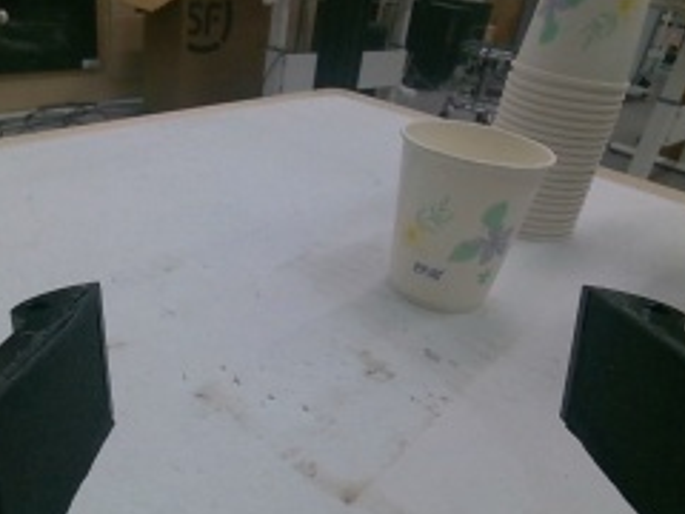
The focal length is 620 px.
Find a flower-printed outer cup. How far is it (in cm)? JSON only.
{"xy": [472, 167], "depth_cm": 26.8}
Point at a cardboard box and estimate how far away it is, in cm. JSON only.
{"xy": [204, 9], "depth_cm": 240.7}
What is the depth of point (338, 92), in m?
0.72
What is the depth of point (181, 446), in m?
0.22
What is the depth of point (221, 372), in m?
0.25
